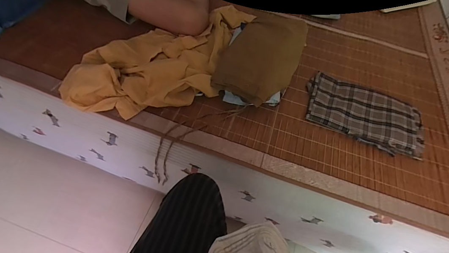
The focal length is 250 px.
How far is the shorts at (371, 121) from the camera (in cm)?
75.8
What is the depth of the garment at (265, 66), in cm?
74.6
